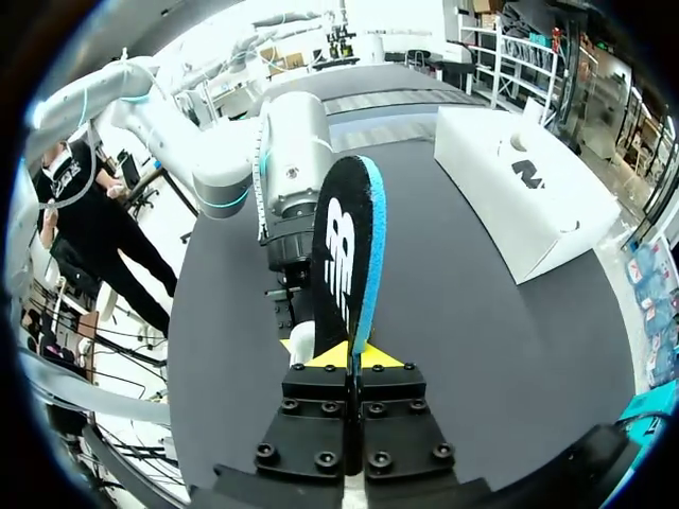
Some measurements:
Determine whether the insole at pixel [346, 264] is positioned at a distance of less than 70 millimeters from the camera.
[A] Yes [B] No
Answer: [B]
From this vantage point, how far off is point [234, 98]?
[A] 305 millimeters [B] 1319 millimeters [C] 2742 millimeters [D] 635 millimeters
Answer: [C]
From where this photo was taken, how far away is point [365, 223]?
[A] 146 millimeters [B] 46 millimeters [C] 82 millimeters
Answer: [C]
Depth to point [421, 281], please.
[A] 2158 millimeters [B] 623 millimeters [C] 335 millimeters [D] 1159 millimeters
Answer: [C]
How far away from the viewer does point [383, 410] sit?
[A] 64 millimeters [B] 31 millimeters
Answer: [A]
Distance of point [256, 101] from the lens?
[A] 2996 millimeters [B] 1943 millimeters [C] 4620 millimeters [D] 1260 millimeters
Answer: [D]
